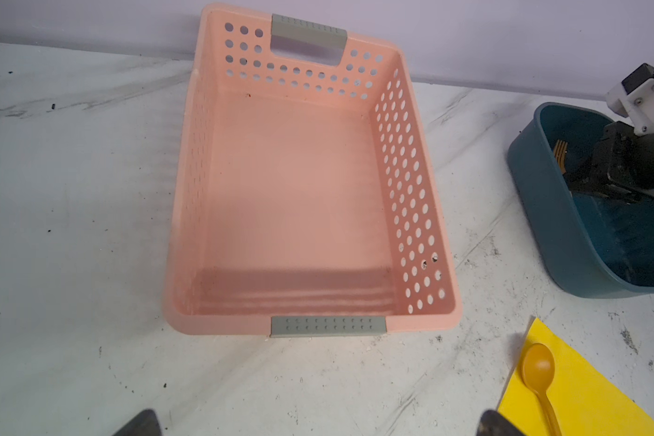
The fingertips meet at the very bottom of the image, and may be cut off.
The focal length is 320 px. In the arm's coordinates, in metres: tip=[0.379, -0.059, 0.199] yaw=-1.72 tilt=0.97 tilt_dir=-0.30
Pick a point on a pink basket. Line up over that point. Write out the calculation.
Pink basket: pixel (309, 241)
Spot straight below the gripper: (270, 430)
Offset right in the picture ≈ 0.028 m
Offset up in the picture ≈ 0.157 m
Picture right, in the arm's axes = (cos(yaw), sin(yaw)) = (cos(-1.72), sin(-1.72)) = (-0.149, -0.989)
Picture up, in the arm's axes = (-sin(yaw), cos(yaw)) = (0.989, -0.149)
Move = offset right × picture right + offset up × picture up = 0.028 × (-0.149, -0.989) + 0.157 × (0.989, -0.149) = (0.151, -0.051) m
New position = tip + move = (0.379, -0.059) + (0.151, -0.051) = (0.530, -0.110) m
Length of the move = √(0.151² + (-0.051)²) = 0.159 m
Lined up before the move (within 0.02 m)? 0.159 ≥ 0.02, so no
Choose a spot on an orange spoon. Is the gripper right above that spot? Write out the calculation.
Orange spoon: pixel (537, 368)
Spot straight below the gripper: (270, 430)
Offset right in the picture ≈ 0.261 m
Offset up in the picture ≈ 0.047 m
Picture right, in the arm's axes = (cos(yaw), sin(yaw)) = (cos(-1.72), sin(-1.72)) = (-0.149, -0.989)
Picture up, in the arm's axes = (-sin(yaw), cos(yaw)) = (0.989, -0.149)
Move = offset right × picture right + offset up × picture up = 0.261 × (-0.149, -0.989) + 0.047 × (0.989, -0.149) = (0.008, -0.265) m
New position = tip + move = (0.379, -0.059) + (0.008, -0.265) = (0.387, -0.324) m
Length of the move = √(0.008² + (-0.265)²) = 0.265 m
Lined up (within 0.02 m)? 0.265 ≥ 0.02, so no
